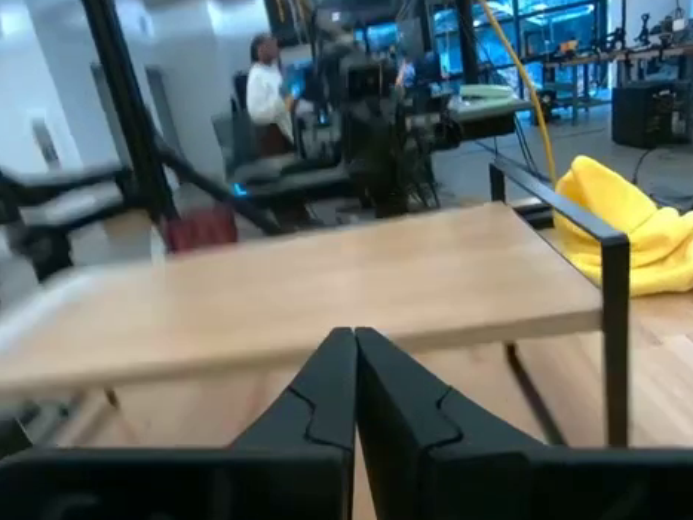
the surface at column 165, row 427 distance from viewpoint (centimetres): 42.9
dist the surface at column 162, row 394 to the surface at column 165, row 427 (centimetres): 6.1
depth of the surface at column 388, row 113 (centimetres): 67.8
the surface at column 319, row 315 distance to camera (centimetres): 26.8
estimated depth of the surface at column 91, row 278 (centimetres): 41.9
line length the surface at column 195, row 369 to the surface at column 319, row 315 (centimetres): 7.2
